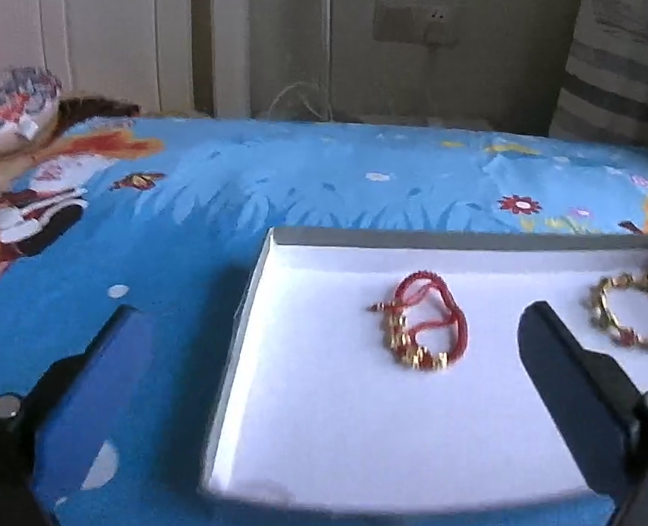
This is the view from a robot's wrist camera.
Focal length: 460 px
In this picture, how far from the camera is the point at (551, 183), in millimeters?
=> 401
I need to know which of the point at (565, 400) and the point at (598, 161) is farther from the camera.
=> point at (598, 161)
Depth estimate for the point at (307, 265), please. Use millimeters.
=> 286
Quick one: how much further out is the point at (553, 129) than the point at (178, 218), in millimeters?
=> 371
Please tell me the depth of the point at (637, 98) as seen from the camera. Use millimeters.
=> 568
Between the point at (598, 161) and the point at (551, 183), what's the distance, in millimeters?
=> 109
Please compute the straight-line distance between the point at (178, 218) and the point at (637, 98). Use millimeters.
=> 683
What is the true 3D distance from the point at (553, 129) to the point at (565, 400), in millimeters?
=> 766
